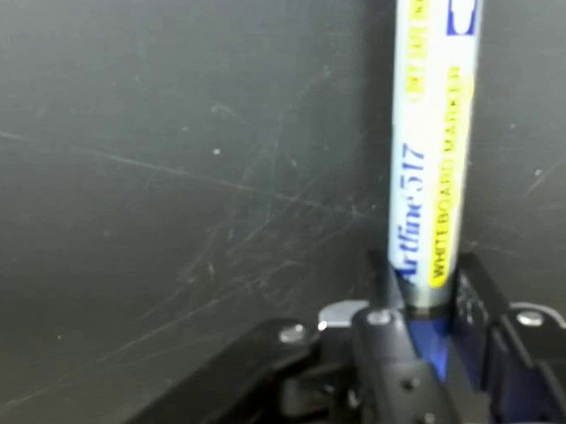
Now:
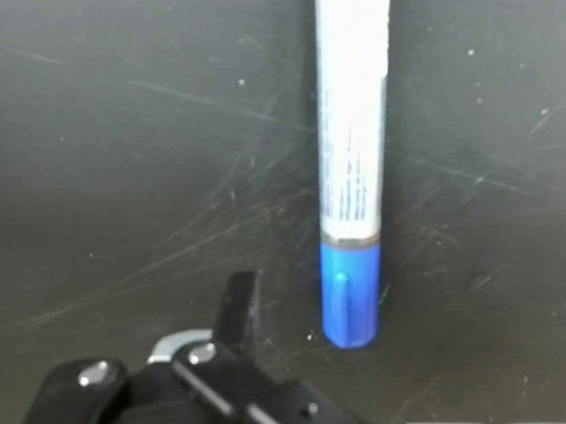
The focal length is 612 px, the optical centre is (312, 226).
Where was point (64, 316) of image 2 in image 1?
[32, 403]
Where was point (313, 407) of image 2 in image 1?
on the gripper
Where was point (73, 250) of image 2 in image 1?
[39, 333]
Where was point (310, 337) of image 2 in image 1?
hidden
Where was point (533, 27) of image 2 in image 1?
[523, 86]
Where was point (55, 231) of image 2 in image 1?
[20, 314]
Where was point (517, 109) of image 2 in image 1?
[510, 171]
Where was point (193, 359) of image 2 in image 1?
on the gripper
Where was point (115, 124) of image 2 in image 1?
[82, 199]
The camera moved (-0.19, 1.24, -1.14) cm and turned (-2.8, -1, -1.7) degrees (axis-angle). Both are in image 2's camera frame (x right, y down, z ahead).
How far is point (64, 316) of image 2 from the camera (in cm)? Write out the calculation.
Same point in image 1: (32, 403)
Lens distortion: small
Without the rotation = (32, 403) rotated by (2.8, 1, 1.7) degrees = (44, 362)
Parallax in y = 362 - 316 = 46 px
Pixels from centre = 362 - 226 = 136 px
Depth = (focal length * move down - pixels from centre * move ahead) / parallax = (612 * 1.24 - 136 * (-1.14)) / 46 = (758.88 - (-155.04)) / 46 = 913.92 / 46 = 19.9 cm
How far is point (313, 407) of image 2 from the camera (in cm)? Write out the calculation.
Same point in image 1: it moves with the camera, so can't triangulate
Depth by eye: about 9.2 cm
